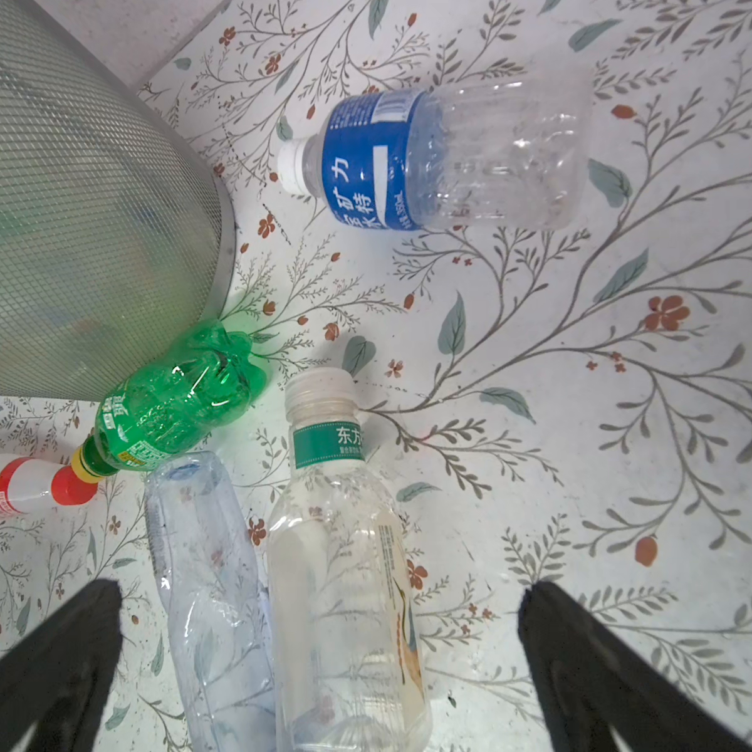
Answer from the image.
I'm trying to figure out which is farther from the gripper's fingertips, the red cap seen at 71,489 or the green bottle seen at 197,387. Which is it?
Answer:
The red cap
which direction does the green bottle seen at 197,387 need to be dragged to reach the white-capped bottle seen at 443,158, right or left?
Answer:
Right
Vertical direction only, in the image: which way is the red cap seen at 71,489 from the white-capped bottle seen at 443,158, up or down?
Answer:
Down
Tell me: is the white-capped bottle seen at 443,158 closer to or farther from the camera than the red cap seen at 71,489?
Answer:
Closer
